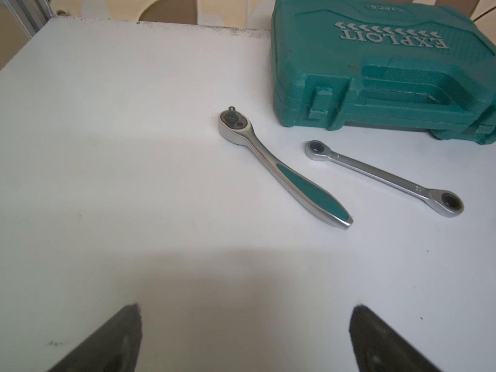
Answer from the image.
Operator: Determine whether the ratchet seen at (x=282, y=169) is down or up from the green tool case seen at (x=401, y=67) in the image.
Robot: down
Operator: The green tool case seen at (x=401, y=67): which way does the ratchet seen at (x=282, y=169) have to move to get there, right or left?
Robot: right
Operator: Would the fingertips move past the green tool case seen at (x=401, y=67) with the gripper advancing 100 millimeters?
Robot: no
